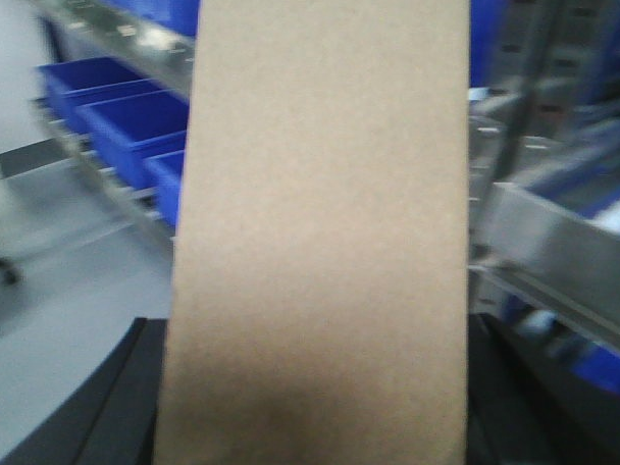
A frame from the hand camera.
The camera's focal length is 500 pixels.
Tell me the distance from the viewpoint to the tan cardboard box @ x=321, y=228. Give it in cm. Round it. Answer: 9
